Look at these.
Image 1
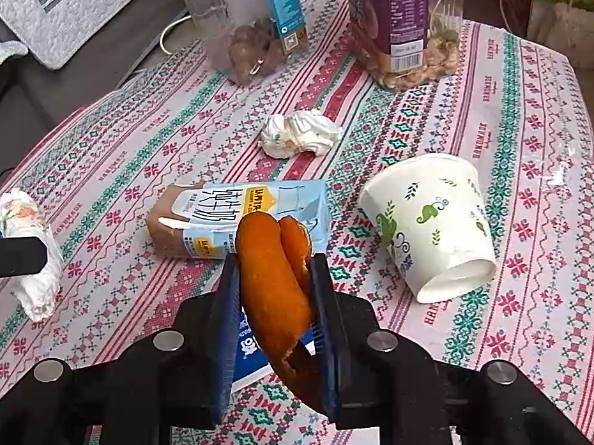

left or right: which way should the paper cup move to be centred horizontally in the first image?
Left
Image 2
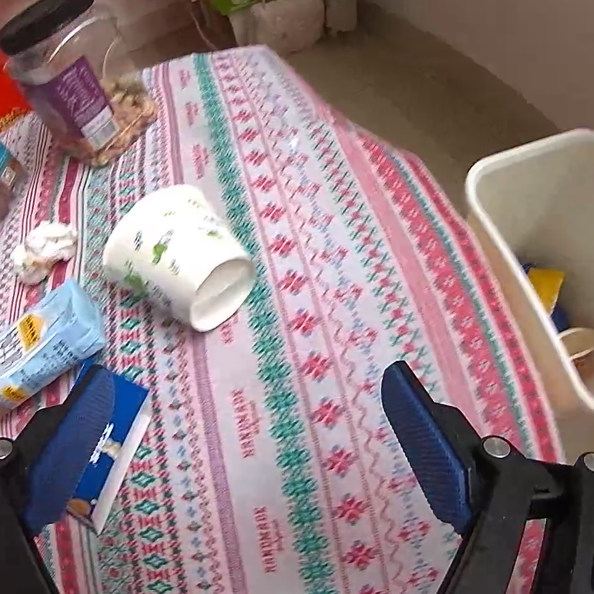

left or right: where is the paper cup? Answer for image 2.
Left
